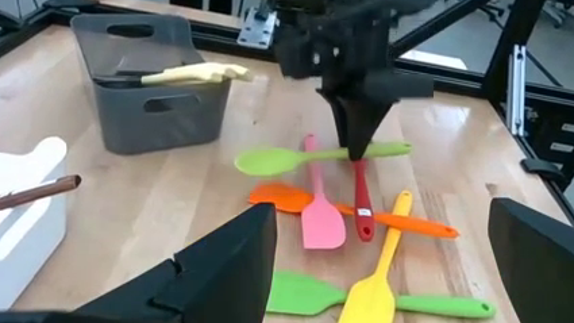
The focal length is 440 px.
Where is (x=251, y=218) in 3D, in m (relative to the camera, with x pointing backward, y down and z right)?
(-0.096, 0.012, -0.007)

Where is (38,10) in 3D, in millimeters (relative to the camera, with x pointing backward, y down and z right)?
(-677, -224, -364)

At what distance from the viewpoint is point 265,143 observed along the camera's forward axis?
51.9 cm

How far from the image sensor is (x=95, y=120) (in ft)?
1.670

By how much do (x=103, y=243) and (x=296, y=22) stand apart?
0.446 meters

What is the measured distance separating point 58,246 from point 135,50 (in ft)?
1.002

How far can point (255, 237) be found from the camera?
8.8 centimetres

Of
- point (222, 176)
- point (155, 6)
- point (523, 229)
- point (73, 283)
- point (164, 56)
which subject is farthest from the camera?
point (155, 6)

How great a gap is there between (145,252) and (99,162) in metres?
0.129

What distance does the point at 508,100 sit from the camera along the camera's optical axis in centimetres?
66.5

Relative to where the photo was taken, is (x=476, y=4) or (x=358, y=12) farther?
(x=476, y=4)

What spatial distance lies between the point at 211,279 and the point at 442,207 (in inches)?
17.31

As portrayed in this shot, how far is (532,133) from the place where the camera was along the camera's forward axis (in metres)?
0.742

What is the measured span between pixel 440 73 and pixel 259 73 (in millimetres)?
325

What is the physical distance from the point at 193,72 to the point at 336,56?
0.153m

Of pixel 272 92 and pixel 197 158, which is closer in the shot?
pixel 197 158

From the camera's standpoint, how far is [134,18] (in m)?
0.568

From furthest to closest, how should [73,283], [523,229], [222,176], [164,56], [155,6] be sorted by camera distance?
[155,6], [164,56], [222,176], [73,283], [523,229]

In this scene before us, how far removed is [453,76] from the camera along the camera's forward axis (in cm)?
74.4

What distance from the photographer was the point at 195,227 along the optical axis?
1.316 feet

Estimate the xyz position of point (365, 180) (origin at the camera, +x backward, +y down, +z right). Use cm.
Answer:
(-48.9, 2.1, 8.9)

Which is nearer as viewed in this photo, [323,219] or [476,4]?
[323,219]

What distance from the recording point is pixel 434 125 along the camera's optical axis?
61.7cm
